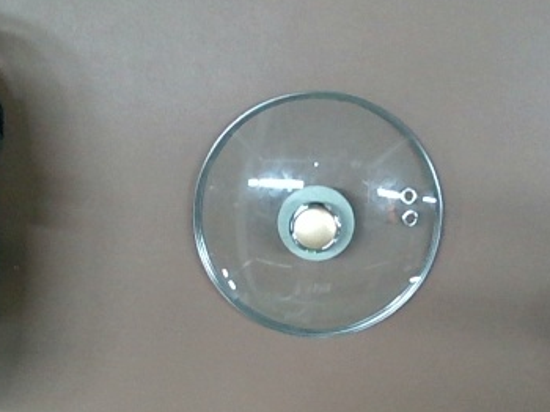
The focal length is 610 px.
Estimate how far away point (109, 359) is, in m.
0.636
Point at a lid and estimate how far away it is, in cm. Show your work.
Location: (319, 216)
Edges: (194, 214), (440, 214)
Span in the image = 440 - 194 = 246 px
Actual span: about 23.8 cm
Depth = focal length * actual span / span in the image = 610 * 23.8 / 246 = 59.0 cm
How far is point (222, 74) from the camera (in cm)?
57.1
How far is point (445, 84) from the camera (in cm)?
55.7
